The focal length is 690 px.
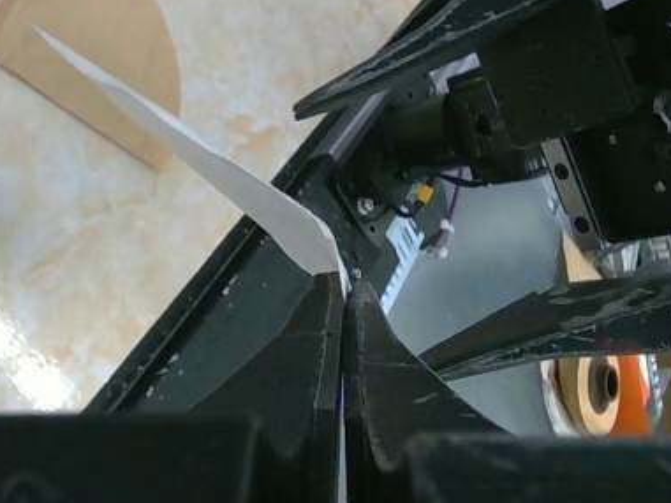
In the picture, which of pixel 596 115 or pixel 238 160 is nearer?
pixel 596 115

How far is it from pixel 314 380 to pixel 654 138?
0.525 ft

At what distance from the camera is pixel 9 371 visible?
30.8 cm

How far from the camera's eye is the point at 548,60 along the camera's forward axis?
21.2 cm

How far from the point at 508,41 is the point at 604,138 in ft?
0.147

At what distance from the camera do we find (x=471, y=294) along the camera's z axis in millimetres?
663

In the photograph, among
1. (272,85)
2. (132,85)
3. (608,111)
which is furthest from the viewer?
(272,85)

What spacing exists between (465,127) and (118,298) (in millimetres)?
278

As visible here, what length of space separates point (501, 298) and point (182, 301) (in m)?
0.412

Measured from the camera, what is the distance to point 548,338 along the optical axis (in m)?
0.189

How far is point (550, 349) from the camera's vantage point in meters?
0.190

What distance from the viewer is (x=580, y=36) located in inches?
7.89

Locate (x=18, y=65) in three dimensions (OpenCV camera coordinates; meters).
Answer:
(-0.152, -0.089, 0.324)

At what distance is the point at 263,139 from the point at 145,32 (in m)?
0.108

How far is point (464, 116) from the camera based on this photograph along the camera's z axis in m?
0.500

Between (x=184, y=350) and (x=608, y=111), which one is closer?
(x=608, y=111)

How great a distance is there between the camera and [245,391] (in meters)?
0.086

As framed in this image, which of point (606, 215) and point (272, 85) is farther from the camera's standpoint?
point (272, 85)

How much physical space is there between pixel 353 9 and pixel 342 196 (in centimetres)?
17.4

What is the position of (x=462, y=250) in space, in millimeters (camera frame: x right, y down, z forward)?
(121, -1, 657)

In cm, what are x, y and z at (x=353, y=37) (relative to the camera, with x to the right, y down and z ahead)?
(1.5, -17.7, 56.0)

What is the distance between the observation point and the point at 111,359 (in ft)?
1.149

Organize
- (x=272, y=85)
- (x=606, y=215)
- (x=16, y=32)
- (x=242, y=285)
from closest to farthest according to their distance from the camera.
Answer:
(x=606, y=215)
(x=16, y=32)
(x=242, y=285)
(x=272, y=85)
